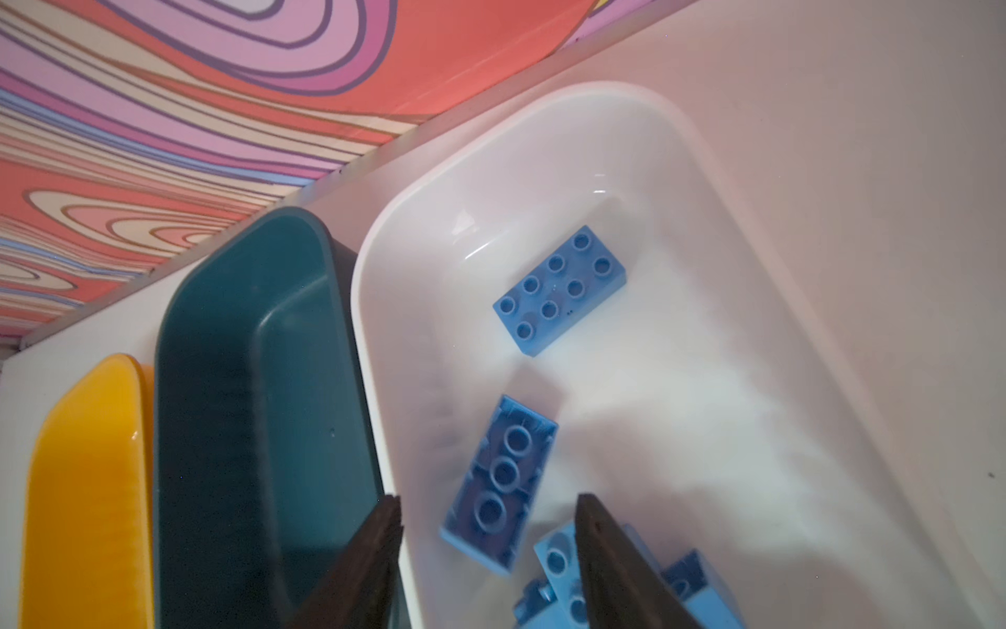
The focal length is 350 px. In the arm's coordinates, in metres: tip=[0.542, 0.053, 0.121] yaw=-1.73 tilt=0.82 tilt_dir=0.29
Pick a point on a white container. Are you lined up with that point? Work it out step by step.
White container: pixel (714, 437)
Going straight down, the gripper lands at: (560, 463)
Gap right in the image ~ 0.071 m
Gap up in the image ~ 0.013 m
Image right, in the arm's axes = (cos(yaw), sin(yaw)) = (cos(-1.73), sin(-1.73)) = (-0.159, -0.987)
Image up, in the arm's axes = (-sin(yaw), cos(yaw)) = (0.987, -0.159)
Move = gap right * image right + gap up * image up = 0.071 * (-0.159, -0.987) + 0.013 * (0.987, -0.159) = (0.002, -0.072) m
Goal = tip + move = (0.542, 0.053) + (0.002, -0.072) = (0.544, -0.019) m
Distance to move = sqrt(0.002**2 + (-0.072)**2) = 0.072 m
Lined up (within 0.02 m)? 0.072 >= 0.02, so no
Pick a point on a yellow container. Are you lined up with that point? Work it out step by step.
Yellow container: pixel (85, 568)
Going straight down, the gripper lands at: (560, 463)
Gap right in the image ~ -0.384 m
Gap up in the image ~ -0.092 m
Image right, in the arm's axes = (cos(yaw), sin(yaw)) = (cos(-1.73), sin(-1.73)) = (-0.159, -0.987)
Image up, in the arm's axes = (-sin(yaw), cos(yaw)) = (0.987, -0.159)
Move = gap right * image right + gap up * image up = -0.384 * (-0.159, -0.987) + (-0.092) * (0.987, -0.159) = (-0.030, 0.394) m
Goal = tip + move = (0.542, 0.053) + (-0.030, 0.394) = (0.512, 0.447) m
Distance to move = sqrt((-0.030)**2 + 0.394**2) = 0.395 m
Lined up (within 0.02 m)? 0.395 >= 0.02, so no
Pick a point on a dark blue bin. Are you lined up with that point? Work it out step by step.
Dark blue bin: pixel (267, 477)
Going straight down, the gripper lands at: (560, 463)
Gap right in the image ~ -0.218 m
Gap up in the image ~ -0.020 m
Image right, in the arm's axes = (cos(yaw), sin(yaw)) = (cos(-1.73), sin(-1.73)) = (-0.159, -0.987)
Image up, in the arm's axes = (-sin(yaw), cos(yaw)) = (0.987, -0.159)
Move = gap right * image right + gap up * image up = -0.218 * (-0.159, -0.987) + (-0.020) * (0.987, -0.159) = (0.015, 0.218) m
Goal = tip + move = (0.542, 0.053) + (0.015, 0.218) = (0.557, 0.271) m
Distance to move = sqrt(0.015**2 + 0.218**2) = 0.219 m
Lined up (within 0.02 m)? 0.219 >= 0.02, so no
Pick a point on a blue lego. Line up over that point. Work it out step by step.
Blue lego: pixel (581, 273)
Going straight down, the gripper lands at: (560, 463)
Gap right in the image ~ 0.021 m
Gap up in the image ~ 0.087 m
Image right, in the arm's axes = (cos(yaw), sin(yaw)) = (cos(-1.73), sin(-1.73)) = (-0.159, -0.987)
Image up, in the arm's axes = (-sin(yaw), cos(yaw)) = (0.987, -0.159)
Move = gap right * image right + gap up * image up = 0.021 * (-0.159, -0.987) + 0.087 * (0.987, -0.159) = (0.083, -0.035) m
Goal = tip + move = (0.542, 0.053) + (0.083, -0.035) = (0.625, 0.018) m
Distance to move = sqrt(0.083**2 + (-0.035)**2) = 0.090 m
Lined up before the move (within 0.02 m)? 0.090 >= 0.02, so no
